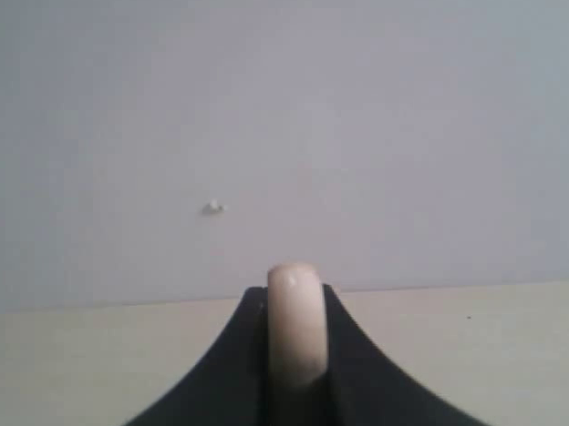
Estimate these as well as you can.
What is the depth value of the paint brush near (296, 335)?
~8.8cm

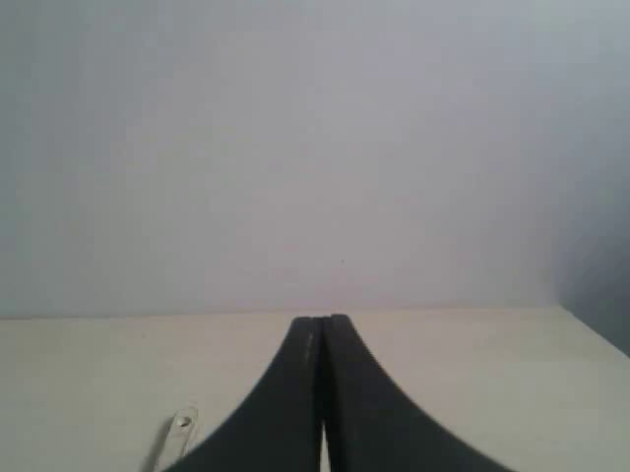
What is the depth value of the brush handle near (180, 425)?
~46.4cm

